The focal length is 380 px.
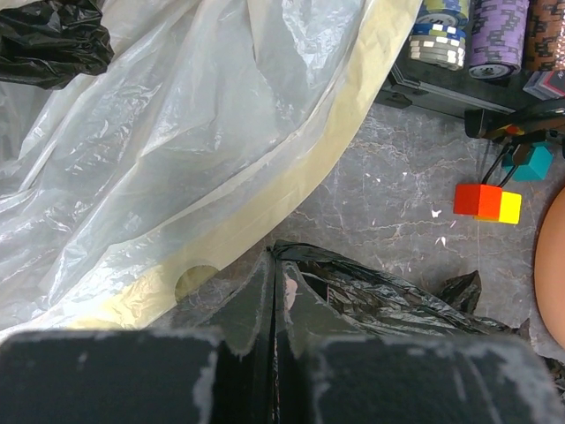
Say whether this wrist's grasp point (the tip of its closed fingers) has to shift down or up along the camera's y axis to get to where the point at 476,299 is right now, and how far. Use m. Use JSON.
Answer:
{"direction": "down", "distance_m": 0.054}

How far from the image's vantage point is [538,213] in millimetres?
375

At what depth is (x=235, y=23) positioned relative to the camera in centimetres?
21.8

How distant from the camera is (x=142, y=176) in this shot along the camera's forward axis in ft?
0.65

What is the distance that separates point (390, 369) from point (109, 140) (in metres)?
0.21

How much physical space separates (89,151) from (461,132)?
0.940ft

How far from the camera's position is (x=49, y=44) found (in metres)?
0.14

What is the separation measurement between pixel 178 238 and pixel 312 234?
93mm

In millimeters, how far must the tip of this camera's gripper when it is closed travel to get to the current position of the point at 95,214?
102

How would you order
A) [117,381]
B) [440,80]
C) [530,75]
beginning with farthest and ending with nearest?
1. [530,75]
2. [440,80]
3. [117,381]

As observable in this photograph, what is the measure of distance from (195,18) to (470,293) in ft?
0.94

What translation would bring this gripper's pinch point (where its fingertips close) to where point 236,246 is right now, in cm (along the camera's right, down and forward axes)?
(-2.6, 0.2, 8.4)

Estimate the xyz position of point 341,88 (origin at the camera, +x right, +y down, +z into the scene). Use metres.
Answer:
(0.036, -0.075, 0.232)

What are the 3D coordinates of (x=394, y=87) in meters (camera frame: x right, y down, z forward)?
(0.070, -0.078, 0.239)

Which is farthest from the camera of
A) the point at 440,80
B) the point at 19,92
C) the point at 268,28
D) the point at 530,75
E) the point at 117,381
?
the point at 530,75

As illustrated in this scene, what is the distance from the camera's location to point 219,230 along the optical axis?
0.23 m

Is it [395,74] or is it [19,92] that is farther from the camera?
[395,74]

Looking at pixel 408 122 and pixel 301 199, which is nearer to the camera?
pixel 301 199

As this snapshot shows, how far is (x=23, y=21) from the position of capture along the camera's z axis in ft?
0.43

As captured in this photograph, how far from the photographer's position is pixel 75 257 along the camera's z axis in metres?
0.19

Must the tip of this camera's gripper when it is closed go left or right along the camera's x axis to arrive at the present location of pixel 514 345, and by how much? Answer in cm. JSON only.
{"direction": "right", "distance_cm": 2.2}

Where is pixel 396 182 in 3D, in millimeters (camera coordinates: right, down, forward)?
(89, -23, 299)

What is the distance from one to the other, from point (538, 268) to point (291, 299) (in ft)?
1.20

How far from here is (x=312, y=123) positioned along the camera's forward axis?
0.25 meters

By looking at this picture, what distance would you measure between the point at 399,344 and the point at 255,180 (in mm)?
216

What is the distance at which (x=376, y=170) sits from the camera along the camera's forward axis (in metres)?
0.29

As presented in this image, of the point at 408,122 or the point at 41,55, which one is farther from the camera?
the point at 408,122
